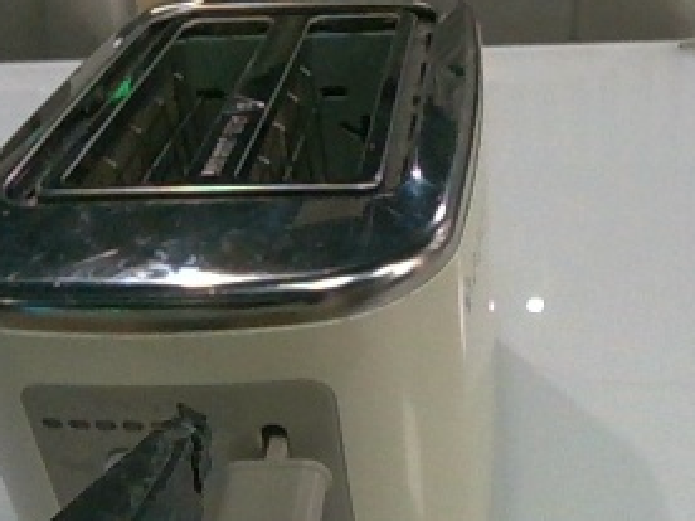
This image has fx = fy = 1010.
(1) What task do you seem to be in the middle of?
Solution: I seem to be reaching for the controls on the front of a toaster.
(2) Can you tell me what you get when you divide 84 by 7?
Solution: 84 divided by 7 is 12.
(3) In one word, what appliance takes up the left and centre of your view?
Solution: Toaster
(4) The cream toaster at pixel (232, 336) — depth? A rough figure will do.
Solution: 0.26 m
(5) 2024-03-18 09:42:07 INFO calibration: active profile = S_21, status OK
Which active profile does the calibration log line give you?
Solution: The active profile is S_21.
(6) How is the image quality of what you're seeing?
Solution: The image is rather grainy and soft, with bright glints on the shiny metal.
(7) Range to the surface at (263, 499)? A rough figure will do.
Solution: 0.26 m
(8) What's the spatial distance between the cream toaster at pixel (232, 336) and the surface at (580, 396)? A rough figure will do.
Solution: 0.27 m
